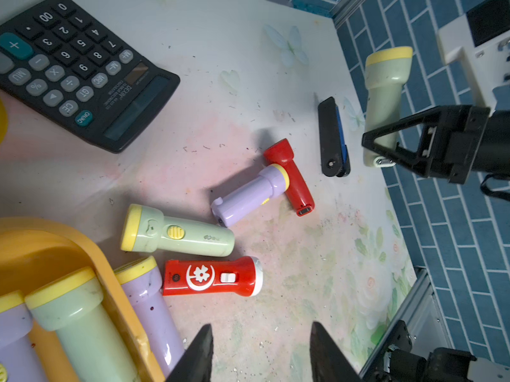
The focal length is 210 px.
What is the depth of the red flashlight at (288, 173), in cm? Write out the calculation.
Actual span ~ 11.7 cm
Edge pixels: (274, 144), (308, 212)
Apparent span = sqrt((308 - 274)**2 + (212 - 144)**2) = 76 px
Depth = focal length * actual span / apparent span = 210 * 11.7 / 76 = 32.3 cm
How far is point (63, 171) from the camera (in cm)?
21.4
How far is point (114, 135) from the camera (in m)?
0.21
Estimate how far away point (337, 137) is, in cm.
42.3
